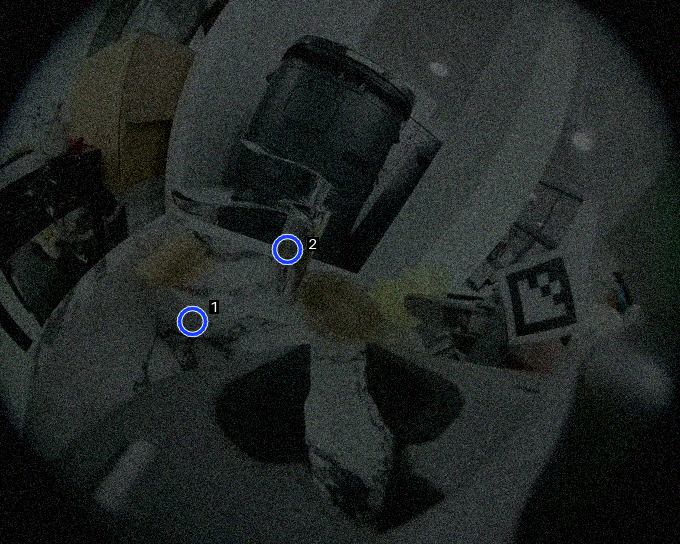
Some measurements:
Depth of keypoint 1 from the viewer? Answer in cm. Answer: Maybe 18.9 centimetres.
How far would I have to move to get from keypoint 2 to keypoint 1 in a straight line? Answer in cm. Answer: Estimated: 19.6 centimetres.
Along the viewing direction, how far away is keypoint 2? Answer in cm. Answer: Approximately 17.3 centimetres.
